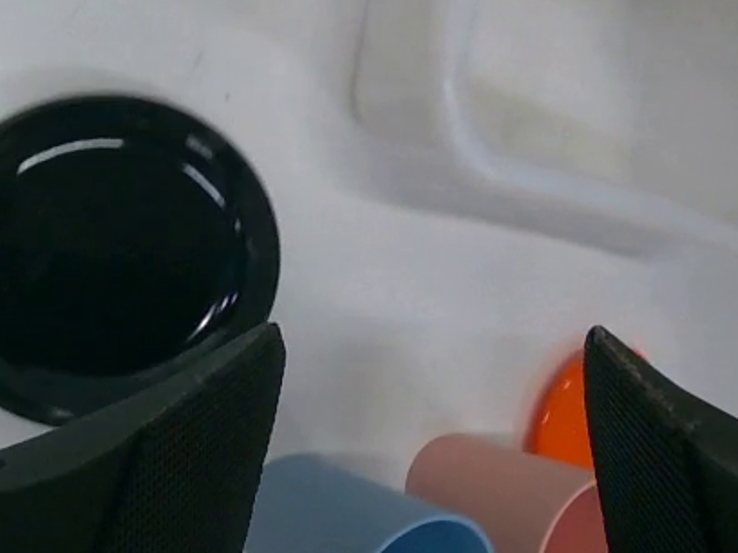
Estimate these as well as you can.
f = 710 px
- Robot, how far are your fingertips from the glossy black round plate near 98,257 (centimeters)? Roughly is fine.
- 23 cm
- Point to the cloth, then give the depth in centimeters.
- No cloth visible
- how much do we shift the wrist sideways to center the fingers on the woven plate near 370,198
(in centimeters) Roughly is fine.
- Woven plate not found
